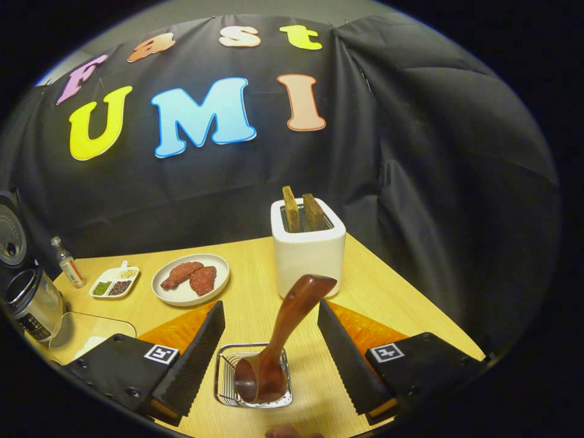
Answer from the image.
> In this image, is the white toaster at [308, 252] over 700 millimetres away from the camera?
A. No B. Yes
A
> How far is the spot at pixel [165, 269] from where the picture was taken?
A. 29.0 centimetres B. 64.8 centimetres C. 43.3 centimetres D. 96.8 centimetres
C
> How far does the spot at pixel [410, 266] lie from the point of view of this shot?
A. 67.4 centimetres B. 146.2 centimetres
A
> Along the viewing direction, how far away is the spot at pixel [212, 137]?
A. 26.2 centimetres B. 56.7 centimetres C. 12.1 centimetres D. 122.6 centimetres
B
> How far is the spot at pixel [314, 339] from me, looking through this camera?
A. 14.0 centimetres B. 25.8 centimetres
B
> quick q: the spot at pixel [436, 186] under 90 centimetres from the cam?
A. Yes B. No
A
